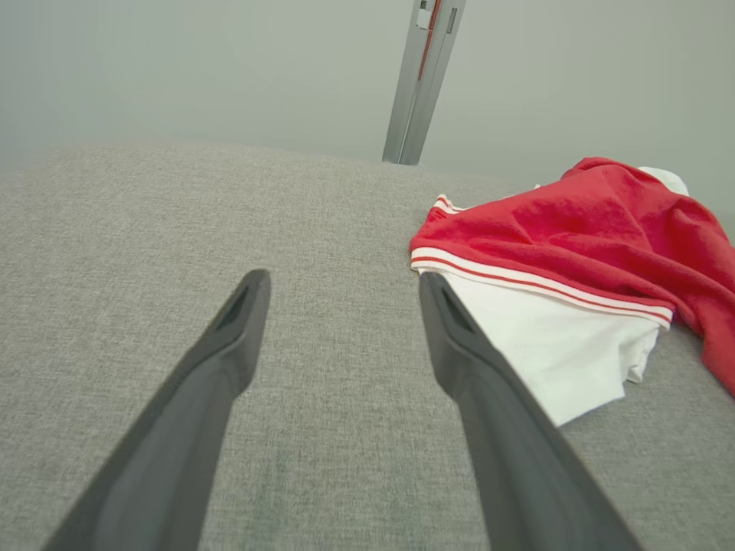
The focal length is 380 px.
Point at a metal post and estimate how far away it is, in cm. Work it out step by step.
Position in the image: (421, 77)
Endpoints: (400, 74), (441, 85)
Size in pixels = √((441 - 400)² + (85 - 74)²) = 42 px
True size ≈ 7.3 cm
Depth = focal length · true size / size in pixels = 380 · 7.3 / 42 = 66.0 cm
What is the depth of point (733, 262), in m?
0.23
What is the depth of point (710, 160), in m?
0.70
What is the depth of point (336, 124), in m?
0.67
